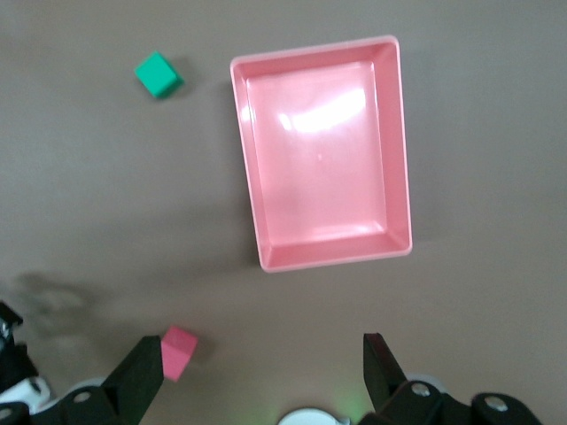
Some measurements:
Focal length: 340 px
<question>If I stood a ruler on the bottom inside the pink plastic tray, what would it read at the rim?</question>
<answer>9.5 centimetres</answer>
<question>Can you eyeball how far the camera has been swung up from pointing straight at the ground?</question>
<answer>11°</answer>
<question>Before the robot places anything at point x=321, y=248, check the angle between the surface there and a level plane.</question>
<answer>86°</answer>
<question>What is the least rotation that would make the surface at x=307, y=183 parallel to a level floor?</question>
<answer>1°</answer>
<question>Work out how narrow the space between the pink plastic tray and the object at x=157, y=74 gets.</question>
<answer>9.0 centimetres</answer>
